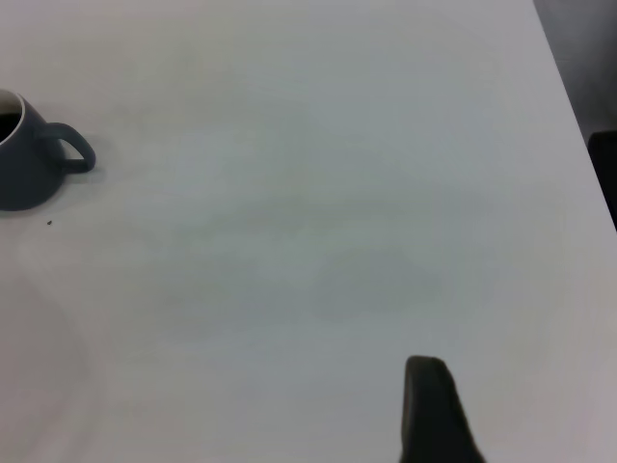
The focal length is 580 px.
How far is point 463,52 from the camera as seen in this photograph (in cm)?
65.4

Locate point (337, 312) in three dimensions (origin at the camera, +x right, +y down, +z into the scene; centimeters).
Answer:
(3.0, 6.5, 50.5)

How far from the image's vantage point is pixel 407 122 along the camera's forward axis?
23.93 inches

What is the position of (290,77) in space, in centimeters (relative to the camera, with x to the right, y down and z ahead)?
(-1.4, -17.4, 64.1)

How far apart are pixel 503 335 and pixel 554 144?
0.216 m

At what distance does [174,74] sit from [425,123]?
0.277m

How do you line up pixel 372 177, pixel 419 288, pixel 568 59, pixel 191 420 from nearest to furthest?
1. pixel 191 420
2. pixel 419 288
3. pixel 372 177
4. pixel 568 59

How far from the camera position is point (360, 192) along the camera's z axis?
1.855 ft

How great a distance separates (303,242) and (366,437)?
0.587ft

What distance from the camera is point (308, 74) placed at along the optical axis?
643 millimetres

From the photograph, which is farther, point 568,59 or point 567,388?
point 568,59

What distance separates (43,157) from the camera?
0.538m

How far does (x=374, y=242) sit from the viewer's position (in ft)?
1.766

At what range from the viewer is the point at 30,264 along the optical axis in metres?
0.535

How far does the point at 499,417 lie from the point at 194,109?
1.366 feet

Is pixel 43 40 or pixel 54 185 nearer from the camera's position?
pixel 54 185

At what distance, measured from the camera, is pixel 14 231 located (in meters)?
0.553

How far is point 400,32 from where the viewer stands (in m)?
0.673

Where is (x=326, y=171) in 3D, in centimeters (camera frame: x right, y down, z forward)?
(2.3, -6.5, 57.9)

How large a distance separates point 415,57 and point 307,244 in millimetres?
264

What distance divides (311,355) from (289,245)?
106mm

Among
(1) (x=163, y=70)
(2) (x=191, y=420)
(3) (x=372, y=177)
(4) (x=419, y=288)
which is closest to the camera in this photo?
(2) (x=191, y=420)
